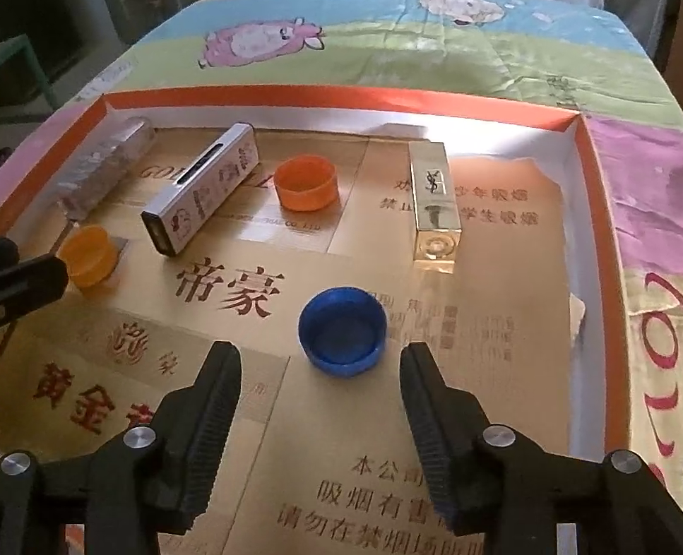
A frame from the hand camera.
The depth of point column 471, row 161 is 21 cm.
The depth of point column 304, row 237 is 19 cm.
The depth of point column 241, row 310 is 17 cm.
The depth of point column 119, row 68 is 36 cm.
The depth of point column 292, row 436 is 14 cm.
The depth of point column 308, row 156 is 21 cm.
